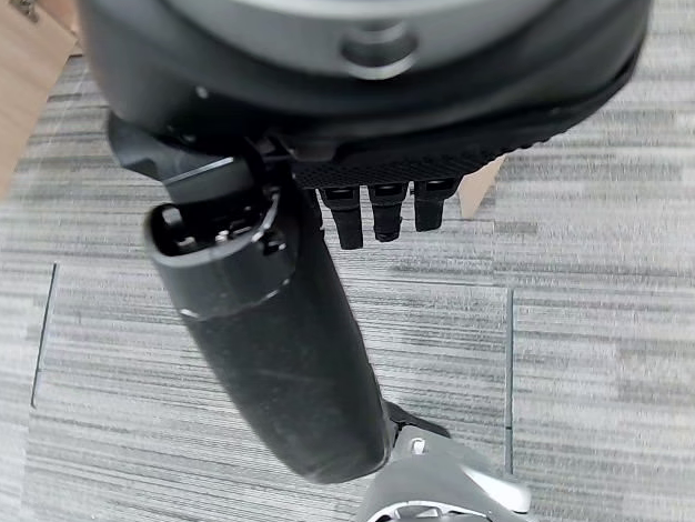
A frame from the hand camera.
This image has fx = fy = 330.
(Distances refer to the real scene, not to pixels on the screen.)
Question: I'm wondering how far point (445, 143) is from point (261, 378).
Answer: Approximately 6.0 cm

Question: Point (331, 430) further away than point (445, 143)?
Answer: Yes

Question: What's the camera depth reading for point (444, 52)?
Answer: Approximately 4.3 cm

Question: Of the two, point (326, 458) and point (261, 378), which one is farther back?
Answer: Point (326, 458)

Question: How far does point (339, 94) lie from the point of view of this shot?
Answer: Approximately 4.7 cm

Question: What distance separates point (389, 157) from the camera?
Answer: Approximately 6.5 cm

